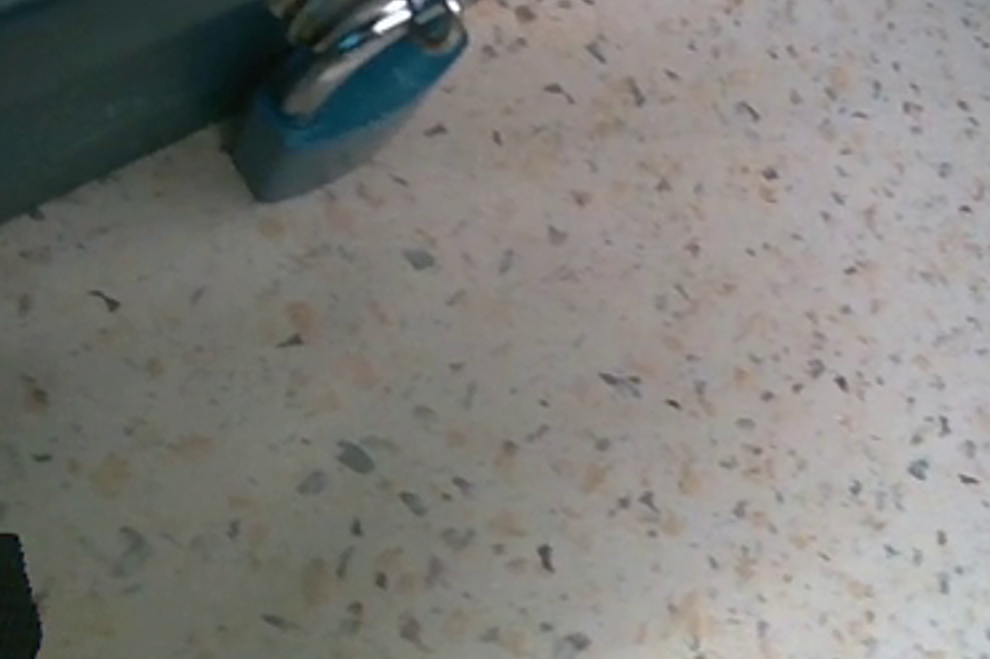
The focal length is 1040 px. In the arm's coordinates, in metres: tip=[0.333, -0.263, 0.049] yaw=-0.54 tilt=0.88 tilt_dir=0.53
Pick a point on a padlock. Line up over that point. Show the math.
Padlock: at (348, 94)
Spot straight below the gripper: (378, 569)
Gap right in the picture ≈ -0.017 m
Gap up in the picture ≈ 0.047 m
Picture right, in the arm's axes = (cos(yaw), sin(yaw)) = (cos(-0.54), sin(-0.54)) = (0.858, -0.514)
Picture up, in the arm's axes = (-sin(yaw), cos(yaw)) = (0.514, 0.858)
Move = gap right × picture right + gap up × picture up = -0.017 × (0.858, -0.514) + 0.047 × (0.514, 0.858) = (0.010, 0.049) m
Goal = tip + move = (0.333, -0.263) + (0.010, 0.049) = (0.343, -0.214) m
Length of the move = √(0.010² + 0.049²) = 0.050 m
Lined up to begin with (within 0.02 m)? 0.050 ≥ 0.02, so no
